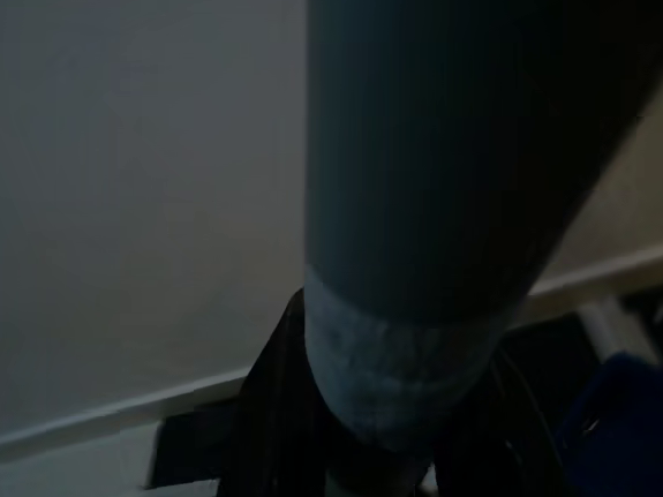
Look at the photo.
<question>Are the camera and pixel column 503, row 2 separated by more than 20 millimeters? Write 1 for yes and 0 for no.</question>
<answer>1</answer>
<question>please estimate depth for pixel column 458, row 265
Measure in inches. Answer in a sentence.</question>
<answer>The camera is separated from pixel column 458, row 265 by 2.1 inches.</answer>
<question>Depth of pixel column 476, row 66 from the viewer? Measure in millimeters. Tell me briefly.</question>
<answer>Pixel column 476, row 66 sits 38 millimeters from the camera.</answer>
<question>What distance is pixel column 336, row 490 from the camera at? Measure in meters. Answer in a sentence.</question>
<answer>Relative to the camera, pixel column 336, row 490 sits at a depth of 0.076 meters.</answer>
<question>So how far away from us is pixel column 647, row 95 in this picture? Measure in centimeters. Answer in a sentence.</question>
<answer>The camera sees pixel column 647, row 95 at a depth of 7.4 centimeters.</answer>
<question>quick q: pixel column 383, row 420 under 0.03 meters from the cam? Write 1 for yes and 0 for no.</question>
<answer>0</answer>
